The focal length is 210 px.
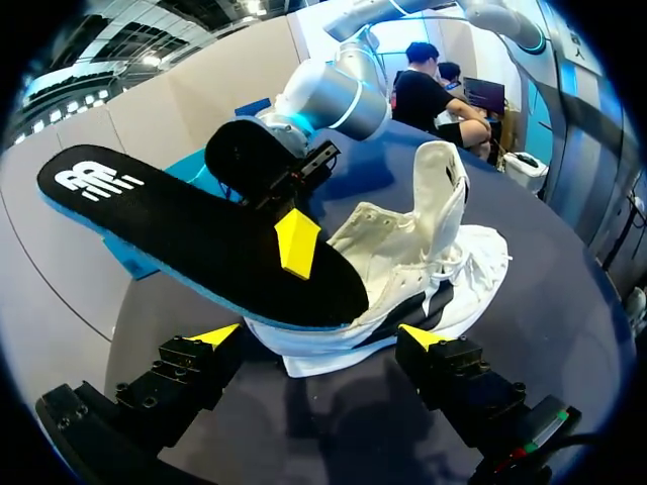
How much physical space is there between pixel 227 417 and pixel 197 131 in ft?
9.13

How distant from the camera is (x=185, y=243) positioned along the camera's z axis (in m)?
0.08

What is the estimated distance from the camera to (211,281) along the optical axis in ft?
0.28

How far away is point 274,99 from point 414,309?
235.5cm

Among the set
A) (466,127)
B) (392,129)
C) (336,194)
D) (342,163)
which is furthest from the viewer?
(466,127)

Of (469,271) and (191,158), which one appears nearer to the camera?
(469,271)

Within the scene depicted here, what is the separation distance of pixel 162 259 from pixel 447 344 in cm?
12.2

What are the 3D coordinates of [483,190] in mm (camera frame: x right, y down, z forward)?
(332, -117, 335)

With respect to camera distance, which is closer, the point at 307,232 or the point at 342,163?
the point at 307,232

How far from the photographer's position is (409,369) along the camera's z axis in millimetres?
85

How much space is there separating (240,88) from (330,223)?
7.455 feet

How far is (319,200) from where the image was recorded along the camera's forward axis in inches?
16.27

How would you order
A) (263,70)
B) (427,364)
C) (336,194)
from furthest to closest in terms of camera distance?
1. (263,70)
2. (336,194)
3. (427,364)

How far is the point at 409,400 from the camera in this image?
0.15m

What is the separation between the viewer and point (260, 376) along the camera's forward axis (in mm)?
195

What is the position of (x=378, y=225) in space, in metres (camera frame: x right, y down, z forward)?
(0.049, -0.019, 0.179)

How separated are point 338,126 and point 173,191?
0.27 m

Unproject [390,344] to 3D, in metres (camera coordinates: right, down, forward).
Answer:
(0.064, 0.090, 0.177)

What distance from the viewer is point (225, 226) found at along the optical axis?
0.341 ft

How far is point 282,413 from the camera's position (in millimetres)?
161

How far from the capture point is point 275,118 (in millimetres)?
251

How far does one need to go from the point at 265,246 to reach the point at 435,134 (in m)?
1.38

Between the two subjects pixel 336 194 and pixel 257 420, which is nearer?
pixel 257 420
